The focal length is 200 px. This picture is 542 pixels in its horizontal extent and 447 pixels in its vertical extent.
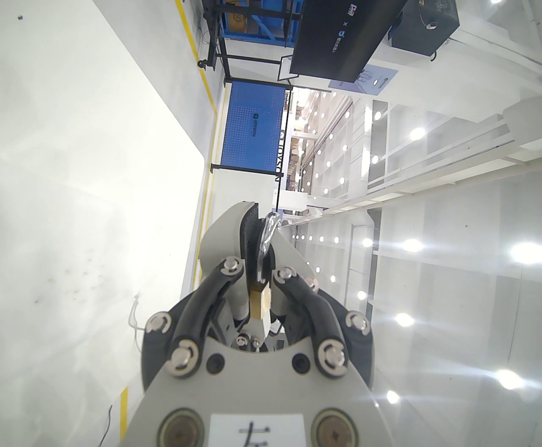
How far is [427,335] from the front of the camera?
4370 millimetres

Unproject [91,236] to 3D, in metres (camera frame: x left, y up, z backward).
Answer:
(0.226, -0.017, -0.256)

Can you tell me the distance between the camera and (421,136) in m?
4.801

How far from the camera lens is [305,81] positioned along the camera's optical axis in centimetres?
293.5

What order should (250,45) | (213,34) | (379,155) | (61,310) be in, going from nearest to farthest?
(61,310)
(213,34)
(250,45)
(379,155)

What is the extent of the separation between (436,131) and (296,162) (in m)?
4.957

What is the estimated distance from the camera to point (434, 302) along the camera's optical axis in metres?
4.356

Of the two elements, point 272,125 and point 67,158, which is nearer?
point 67,158

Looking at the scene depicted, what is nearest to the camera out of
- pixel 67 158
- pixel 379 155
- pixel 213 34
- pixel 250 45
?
pixel 67 158

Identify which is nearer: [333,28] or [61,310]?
[61,310]

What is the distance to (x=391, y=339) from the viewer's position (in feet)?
17.064

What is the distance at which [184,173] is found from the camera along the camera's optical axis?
52.9 centimetres

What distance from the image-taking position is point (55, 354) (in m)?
0.221

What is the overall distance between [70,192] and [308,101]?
31.929ft

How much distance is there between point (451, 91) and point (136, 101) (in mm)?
3883

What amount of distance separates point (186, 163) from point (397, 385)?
7.014 metres

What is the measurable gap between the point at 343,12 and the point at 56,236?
2.366m

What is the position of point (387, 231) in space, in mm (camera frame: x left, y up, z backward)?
(-3653, -248, -5906)

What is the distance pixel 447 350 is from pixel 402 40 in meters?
5.544

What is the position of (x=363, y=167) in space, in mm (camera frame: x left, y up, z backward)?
(-3324, 1867, -6697)

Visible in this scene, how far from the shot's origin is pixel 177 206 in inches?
20.33

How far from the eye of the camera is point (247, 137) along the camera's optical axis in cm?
310.8

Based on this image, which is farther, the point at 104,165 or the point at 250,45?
the point at 250,45
